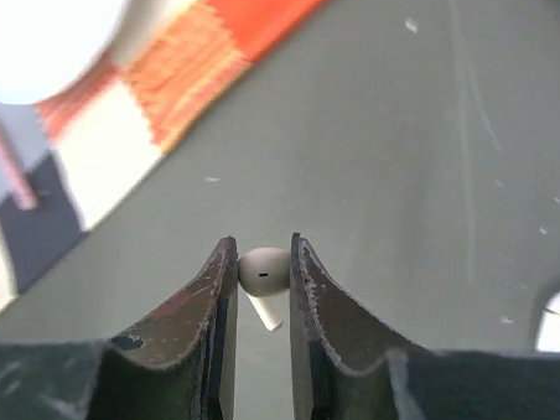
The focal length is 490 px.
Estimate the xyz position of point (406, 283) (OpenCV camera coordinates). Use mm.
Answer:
(69, 40, 266)

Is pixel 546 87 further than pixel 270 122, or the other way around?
pixel 270 122

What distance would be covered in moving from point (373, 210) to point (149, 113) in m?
0.185

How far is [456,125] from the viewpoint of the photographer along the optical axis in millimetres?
263

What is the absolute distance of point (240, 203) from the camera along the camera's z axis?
32.0 cm

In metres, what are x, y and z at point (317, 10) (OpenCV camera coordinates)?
(0.025, -0.130, 0.310)

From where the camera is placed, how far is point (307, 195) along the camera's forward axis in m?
0.299

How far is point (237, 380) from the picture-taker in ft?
1.005

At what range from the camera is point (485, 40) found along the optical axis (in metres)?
0.261

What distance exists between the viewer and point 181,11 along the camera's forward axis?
35.5 centimetres

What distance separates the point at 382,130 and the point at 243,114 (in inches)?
3.85

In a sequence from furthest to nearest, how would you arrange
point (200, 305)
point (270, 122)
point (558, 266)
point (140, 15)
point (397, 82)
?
point (140, 15) > point (270, 122) > point (397, 82) > point (558, 266) > point (200, 305)

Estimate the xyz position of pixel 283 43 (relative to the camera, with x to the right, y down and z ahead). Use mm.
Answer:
(2, -111, 319)

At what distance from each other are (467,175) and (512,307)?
0.070 meters

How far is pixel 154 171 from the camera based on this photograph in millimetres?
357

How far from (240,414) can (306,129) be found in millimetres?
180

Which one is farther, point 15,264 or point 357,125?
point 15,264

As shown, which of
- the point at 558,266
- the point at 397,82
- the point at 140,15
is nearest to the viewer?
the point at 558,266

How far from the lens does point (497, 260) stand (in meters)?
0.247

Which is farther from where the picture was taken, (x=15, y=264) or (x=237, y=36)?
(x=15, y=264)

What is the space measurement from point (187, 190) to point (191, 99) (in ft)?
0.207

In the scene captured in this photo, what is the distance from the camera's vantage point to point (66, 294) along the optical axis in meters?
0.383

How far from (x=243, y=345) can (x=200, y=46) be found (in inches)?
8.14
